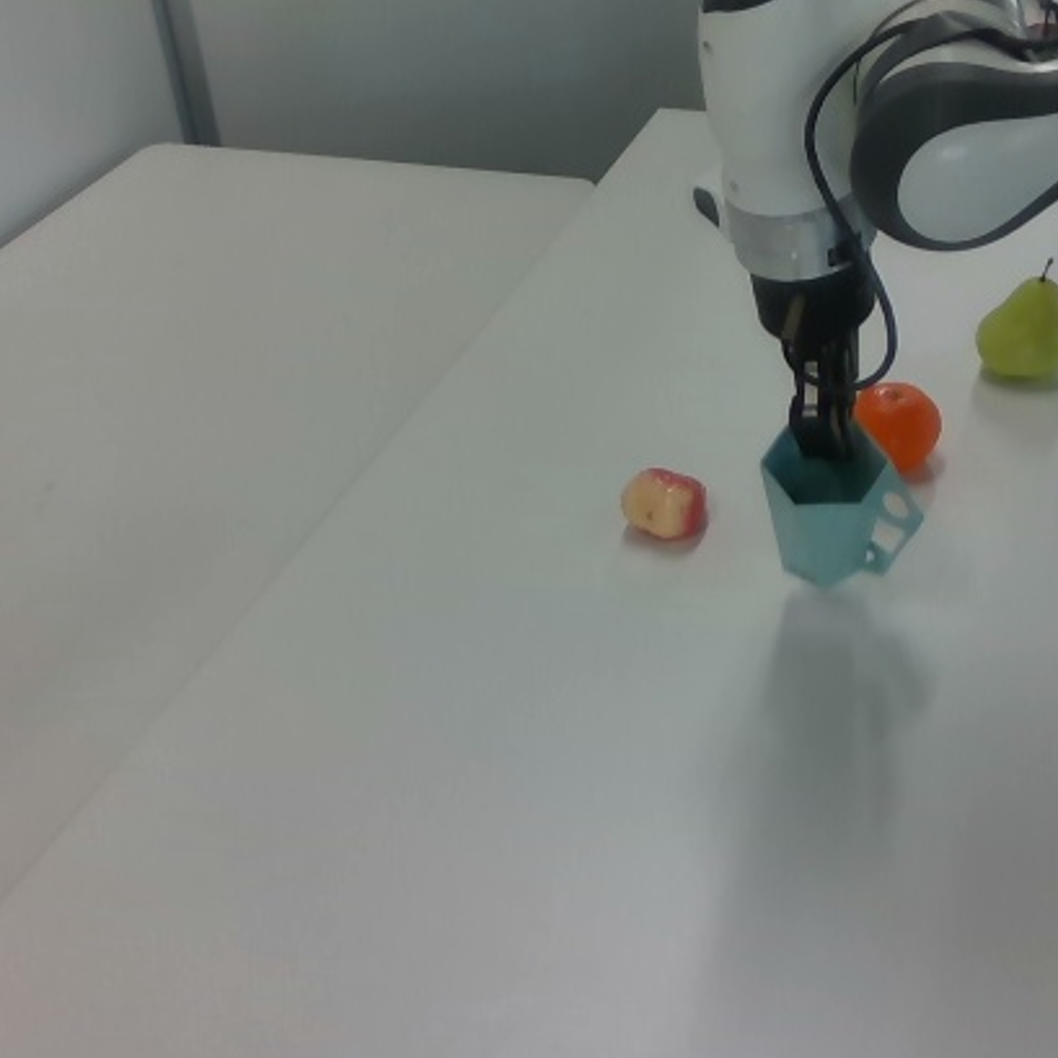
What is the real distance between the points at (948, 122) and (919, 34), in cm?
7.2
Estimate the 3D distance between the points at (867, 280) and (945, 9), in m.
0.187
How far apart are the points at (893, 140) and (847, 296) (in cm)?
17.9
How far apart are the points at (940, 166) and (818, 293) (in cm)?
17.9
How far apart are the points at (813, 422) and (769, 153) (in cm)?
18.9
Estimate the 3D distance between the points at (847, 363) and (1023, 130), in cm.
25.5
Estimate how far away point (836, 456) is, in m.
1.072
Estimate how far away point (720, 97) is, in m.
0.868
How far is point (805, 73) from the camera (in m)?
0.844
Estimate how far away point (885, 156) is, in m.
0.792
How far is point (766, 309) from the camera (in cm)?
97.9
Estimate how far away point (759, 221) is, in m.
0.915
